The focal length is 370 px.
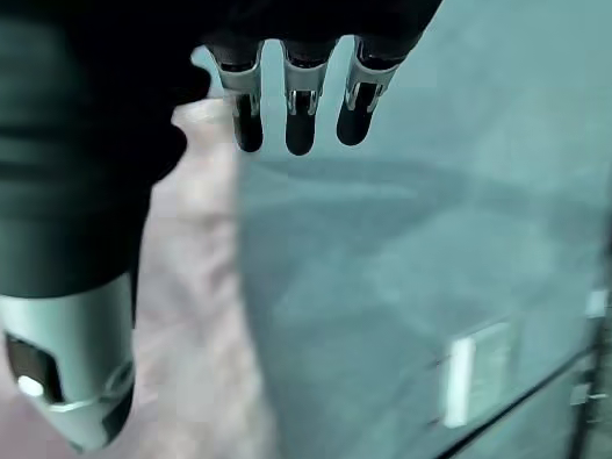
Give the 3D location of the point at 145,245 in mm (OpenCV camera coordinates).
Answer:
(-76, 8, 167)

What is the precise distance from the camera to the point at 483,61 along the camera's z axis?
32.2cm

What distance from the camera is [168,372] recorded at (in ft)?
0.578

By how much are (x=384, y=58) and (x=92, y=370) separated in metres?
0.109

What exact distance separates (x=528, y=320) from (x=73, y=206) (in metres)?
0.531

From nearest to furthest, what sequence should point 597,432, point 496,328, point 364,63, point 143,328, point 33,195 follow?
point 33,195
point 364,63
point 143,328
point 496,328
point 597,432

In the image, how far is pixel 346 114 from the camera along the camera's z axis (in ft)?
0.492

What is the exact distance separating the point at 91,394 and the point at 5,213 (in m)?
0.040

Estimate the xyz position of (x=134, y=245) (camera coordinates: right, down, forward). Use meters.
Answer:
(-0.033, 0.003, 0.067)

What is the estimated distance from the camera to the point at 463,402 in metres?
0.415

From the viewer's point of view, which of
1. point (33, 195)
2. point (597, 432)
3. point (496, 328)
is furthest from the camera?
point (597, 432)

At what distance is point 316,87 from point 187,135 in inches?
2.79

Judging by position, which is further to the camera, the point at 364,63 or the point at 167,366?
the point at 167,366

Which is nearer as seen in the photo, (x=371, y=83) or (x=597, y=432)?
(x=371, y=83)

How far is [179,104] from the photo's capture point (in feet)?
0.199

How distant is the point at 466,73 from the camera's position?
31.2 cm

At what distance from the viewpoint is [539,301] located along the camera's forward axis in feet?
1.580

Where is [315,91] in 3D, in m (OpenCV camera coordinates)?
(0.003, -0.053, 0.141)

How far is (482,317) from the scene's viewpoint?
40.7 cm

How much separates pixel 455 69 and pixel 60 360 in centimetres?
32.6

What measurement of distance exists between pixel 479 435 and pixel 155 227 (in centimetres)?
46.3

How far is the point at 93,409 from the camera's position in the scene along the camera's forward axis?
70 mm
